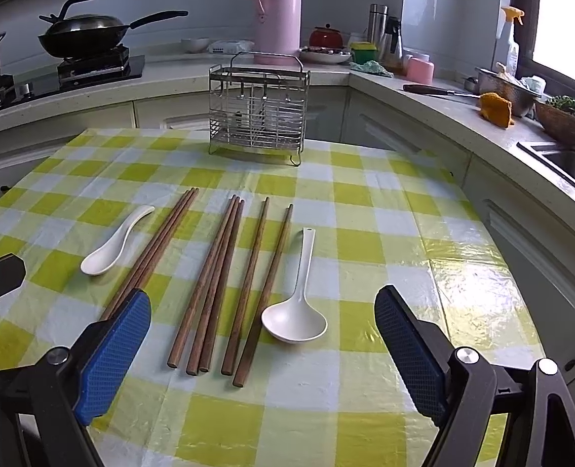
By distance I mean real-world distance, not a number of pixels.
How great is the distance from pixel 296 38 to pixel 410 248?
0.70 m

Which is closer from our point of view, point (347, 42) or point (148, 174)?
point (148, 174)

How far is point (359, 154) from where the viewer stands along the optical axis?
57.5 cm

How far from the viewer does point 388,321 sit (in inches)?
4.35

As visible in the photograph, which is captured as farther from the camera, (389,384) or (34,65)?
(34,65)

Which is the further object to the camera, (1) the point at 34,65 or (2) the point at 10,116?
(1) the point at 34,65

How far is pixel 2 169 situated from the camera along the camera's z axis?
21.85 inches

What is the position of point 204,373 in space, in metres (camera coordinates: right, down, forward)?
(-0.065, 0.116, 0.231)

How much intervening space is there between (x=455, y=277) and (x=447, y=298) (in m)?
0.04

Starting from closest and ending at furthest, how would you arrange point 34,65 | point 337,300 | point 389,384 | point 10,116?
point 389,384, point 337,300, point 10,116, point 34,65

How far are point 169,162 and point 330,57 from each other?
2.015 feet

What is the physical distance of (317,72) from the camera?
0.75 meters

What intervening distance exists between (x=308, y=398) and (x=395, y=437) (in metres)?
0.08

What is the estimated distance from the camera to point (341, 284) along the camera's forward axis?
1.052 feet

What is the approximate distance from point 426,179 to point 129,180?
0.51 metres

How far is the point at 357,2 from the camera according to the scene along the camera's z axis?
94.9 cm

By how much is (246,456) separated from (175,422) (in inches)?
2.33

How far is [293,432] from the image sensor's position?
20.0cm

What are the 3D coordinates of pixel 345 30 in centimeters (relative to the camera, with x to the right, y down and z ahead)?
(25.6, -82.2, 107.1)

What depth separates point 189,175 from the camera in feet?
1.53

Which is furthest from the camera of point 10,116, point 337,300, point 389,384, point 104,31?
point 104,31

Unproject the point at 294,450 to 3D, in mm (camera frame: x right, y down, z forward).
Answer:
(8, 159, 189)

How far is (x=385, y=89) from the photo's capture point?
0.67 meters
